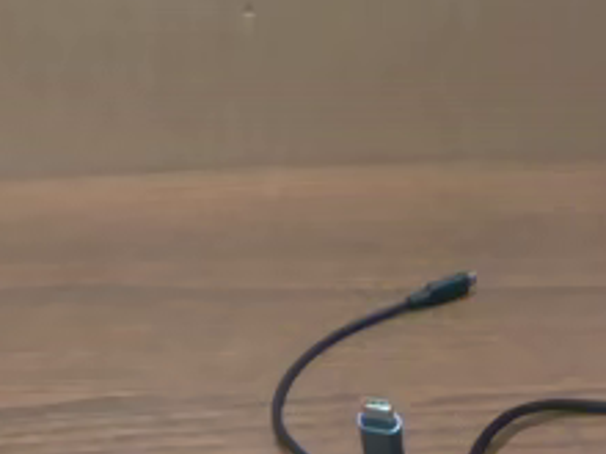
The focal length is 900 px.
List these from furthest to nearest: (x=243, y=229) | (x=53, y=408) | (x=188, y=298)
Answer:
1. (x=243, y=229)
2. (x=188, y=298)
3. (x=53, y=408)

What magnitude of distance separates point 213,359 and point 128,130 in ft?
0.786

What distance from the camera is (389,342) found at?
0.450 meters

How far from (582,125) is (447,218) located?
14.2cm

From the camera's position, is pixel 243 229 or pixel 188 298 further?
pixel 243 229

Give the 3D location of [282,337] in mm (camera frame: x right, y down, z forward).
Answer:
(-12, 54, 449)

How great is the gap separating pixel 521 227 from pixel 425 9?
0.154 m

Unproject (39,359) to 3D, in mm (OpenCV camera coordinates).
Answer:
(-130, 66, 429)

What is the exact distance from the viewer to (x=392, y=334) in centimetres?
45.5

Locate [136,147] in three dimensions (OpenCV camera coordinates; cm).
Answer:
(-11.9, -5.7, 62.3)

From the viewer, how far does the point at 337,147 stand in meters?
0.636

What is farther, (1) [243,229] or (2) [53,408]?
(1) [243,229]

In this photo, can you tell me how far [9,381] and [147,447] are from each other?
0.278ft

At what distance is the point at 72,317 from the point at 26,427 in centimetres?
9.0

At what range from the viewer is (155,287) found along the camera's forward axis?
0.490 m

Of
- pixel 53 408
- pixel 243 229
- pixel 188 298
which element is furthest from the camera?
pixel 243 229

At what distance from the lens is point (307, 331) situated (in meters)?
0.455

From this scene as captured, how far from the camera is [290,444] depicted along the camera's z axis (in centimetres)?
37.7

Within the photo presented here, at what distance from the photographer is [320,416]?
0.397 meters

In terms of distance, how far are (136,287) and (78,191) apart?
0.459ft

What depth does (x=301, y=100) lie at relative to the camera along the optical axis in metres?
0.619

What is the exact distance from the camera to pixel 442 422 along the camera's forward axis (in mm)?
398
